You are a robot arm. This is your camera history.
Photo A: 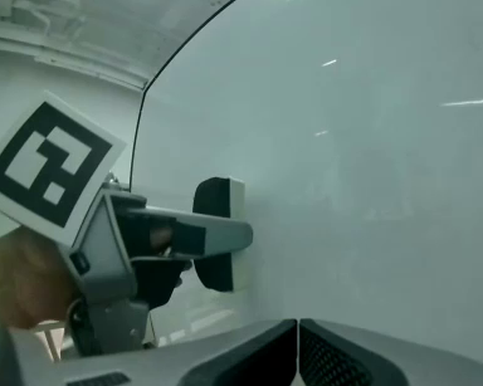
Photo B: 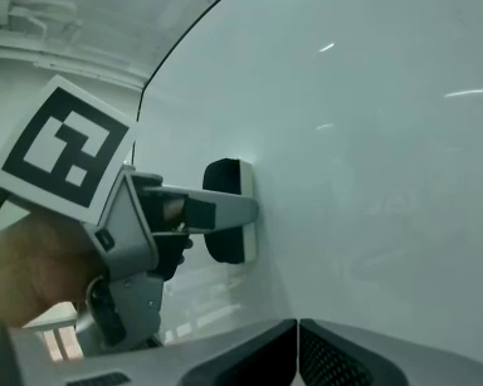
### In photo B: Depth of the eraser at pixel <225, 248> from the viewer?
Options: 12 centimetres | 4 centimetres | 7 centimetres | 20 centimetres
20 centimetres

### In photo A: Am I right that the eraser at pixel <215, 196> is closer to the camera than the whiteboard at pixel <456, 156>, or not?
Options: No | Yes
No

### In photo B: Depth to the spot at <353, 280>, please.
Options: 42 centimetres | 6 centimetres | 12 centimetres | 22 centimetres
12 centimetres

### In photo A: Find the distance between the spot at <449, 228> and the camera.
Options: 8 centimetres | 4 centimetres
8 centimetres

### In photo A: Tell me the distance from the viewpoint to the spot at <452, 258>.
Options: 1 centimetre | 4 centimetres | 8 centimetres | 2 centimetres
8 centimetres

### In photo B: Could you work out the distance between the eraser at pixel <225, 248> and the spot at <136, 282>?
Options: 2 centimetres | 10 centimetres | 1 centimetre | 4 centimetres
10 centimetres

